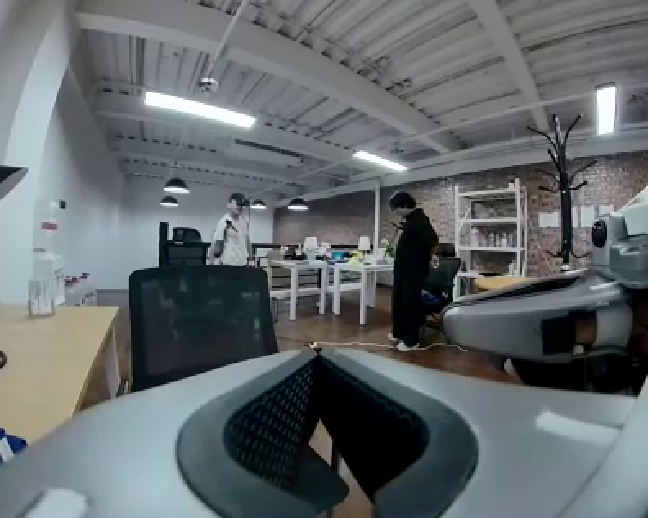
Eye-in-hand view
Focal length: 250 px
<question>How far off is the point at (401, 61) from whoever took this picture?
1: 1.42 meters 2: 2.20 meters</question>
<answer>2</answer>
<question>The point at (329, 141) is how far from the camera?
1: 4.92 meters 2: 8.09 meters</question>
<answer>1</answer>
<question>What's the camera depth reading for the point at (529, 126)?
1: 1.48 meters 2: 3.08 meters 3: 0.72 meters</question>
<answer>2</answer>
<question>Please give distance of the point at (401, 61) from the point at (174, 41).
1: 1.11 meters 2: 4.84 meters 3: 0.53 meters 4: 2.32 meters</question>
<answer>4</answer>
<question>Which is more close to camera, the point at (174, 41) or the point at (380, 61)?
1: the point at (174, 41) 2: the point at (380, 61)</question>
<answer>1</answer>
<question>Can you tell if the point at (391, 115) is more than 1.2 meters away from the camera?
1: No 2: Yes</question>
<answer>2</answer>
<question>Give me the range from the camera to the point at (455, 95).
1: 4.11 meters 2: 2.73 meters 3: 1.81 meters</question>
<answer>2</answer>
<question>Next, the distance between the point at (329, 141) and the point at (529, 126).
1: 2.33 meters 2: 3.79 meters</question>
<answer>2</answer>
